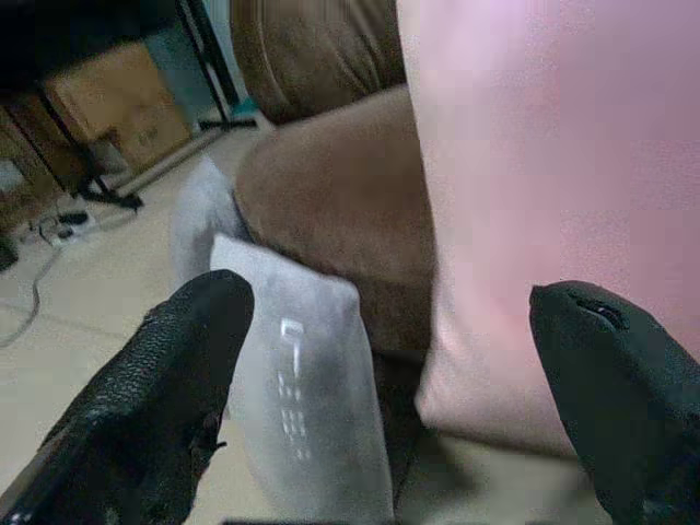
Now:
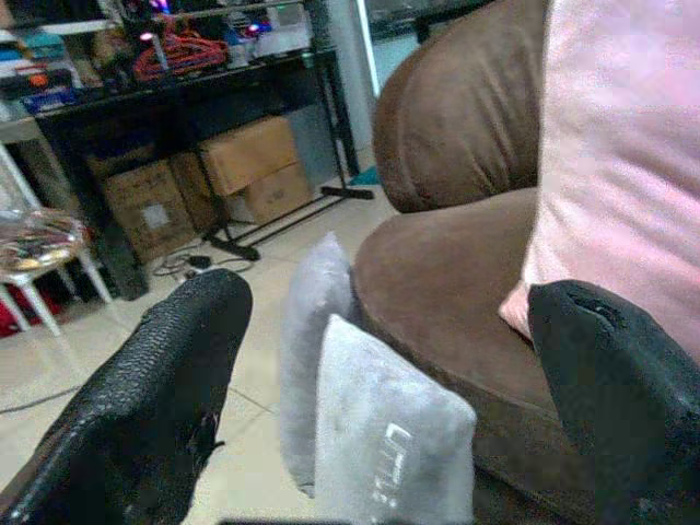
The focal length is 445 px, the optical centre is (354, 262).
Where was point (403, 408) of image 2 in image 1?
[292, 303]
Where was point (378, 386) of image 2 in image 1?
[268, 289]
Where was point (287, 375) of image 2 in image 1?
hidden
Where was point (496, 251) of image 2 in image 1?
[369, 144]
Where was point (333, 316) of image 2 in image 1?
[217, 237]
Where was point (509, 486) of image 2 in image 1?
[407, 360]
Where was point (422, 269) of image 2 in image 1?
[301, 173]
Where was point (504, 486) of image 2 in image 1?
[404, 361]
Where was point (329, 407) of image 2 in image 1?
hidden
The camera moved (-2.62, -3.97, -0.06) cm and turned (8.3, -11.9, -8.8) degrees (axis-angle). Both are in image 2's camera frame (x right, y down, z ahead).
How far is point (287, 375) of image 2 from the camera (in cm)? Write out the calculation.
In image 1: hidden, so can't triangulate
Estimated depth ~ 71.0 cm
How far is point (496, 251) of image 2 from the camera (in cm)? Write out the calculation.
In image 1: (369, 144)
Lens distortion: small
With the camera's turn undone = (369, 144) rotated by (-8.3, 11.9, 8.8) degrees = (475, 219)
Parallax in y = 219 - 251 = -32 px
Pixels from centre = 219 - 262 = -43 px
Depth = (focal length * move down - pixels from centre * move ahead) / parallax = (445 * (-3.97) - (-43) * (-0.06)) / (-32) = (-1766.65 - 2.58) / (-32) = -1769.23 / (-32) = 55.3 cm
